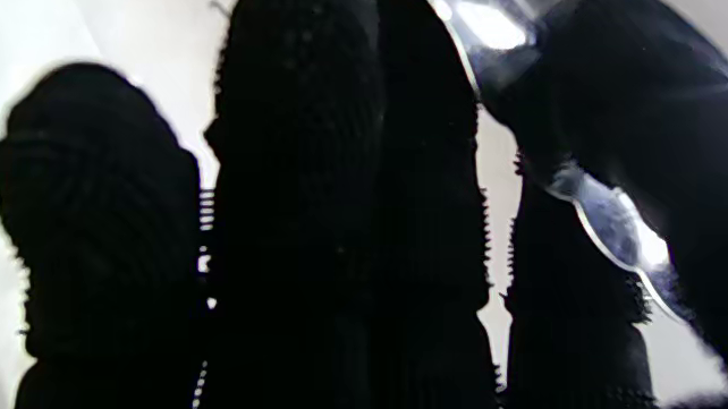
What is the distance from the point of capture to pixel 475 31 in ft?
0.298

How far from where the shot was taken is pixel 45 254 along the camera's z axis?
7.1 cm

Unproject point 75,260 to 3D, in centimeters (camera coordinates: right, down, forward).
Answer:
(-3.1, 0.6, 7.1)

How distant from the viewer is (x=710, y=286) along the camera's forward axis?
2.32 inches

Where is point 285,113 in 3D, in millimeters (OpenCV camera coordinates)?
(-9, -11, 75)

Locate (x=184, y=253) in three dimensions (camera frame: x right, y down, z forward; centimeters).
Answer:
(-2.1, 0.6, 7.8)

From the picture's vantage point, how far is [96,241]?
0.232ft

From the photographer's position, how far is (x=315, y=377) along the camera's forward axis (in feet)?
0.267

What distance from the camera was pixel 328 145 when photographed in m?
0.076

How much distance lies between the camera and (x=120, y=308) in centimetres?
7.5

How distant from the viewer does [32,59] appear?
22.67 inches

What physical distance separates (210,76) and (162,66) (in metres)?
0.044

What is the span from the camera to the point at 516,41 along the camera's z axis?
0.090m
